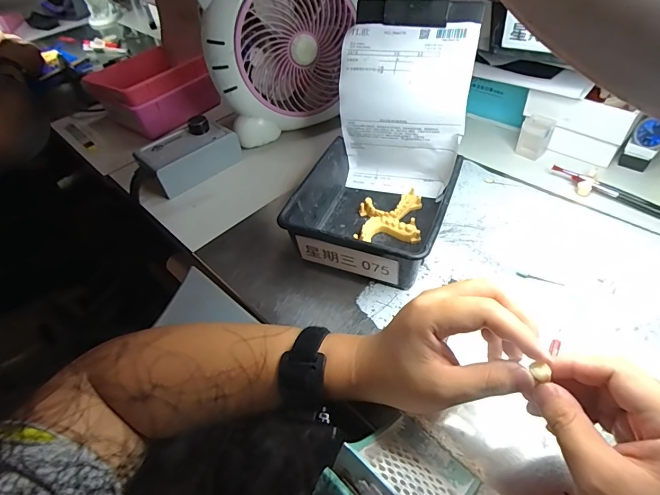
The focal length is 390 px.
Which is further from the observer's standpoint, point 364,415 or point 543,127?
point 543,127

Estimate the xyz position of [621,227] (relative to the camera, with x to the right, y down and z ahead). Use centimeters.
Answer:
(33.9, -2.3, 43.7)

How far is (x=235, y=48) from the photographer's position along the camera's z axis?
0.531 metres

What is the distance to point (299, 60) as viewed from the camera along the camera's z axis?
560 millimetres

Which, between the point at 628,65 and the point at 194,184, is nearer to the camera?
the point at 628,65

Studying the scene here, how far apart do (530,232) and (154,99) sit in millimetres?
602

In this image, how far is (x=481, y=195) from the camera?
1.649ft

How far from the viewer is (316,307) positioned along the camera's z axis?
0.404 metres

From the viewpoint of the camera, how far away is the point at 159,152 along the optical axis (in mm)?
578

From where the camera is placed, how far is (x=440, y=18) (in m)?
0.404

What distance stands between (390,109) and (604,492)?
39.3 centimetres

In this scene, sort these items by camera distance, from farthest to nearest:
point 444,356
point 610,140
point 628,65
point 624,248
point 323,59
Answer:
1. point 323,59
2. point 610,140
3. point 624,248
4. point 444,356
5. point 628,65

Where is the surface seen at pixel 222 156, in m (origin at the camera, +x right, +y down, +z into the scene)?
(-0.165, -0.139, 0.599)

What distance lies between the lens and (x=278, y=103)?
0.608m

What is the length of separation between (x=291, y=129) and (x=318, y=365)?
1.511ft

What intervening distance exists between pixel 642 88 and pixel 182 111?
0.712 metres

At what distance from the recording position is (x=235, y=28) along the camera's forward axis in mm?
520

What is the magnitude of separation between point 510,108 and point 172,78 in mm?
565

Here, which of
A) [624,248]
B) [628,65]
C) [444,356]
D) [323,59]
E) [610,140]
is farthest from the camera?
[323,59]

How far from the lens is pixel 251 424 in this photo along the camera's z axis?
1.071 feet

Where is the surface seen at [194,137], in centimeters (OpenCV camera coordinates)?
(-20.2, -16.4, 58.5)

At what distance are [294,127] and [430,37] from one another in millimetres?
288
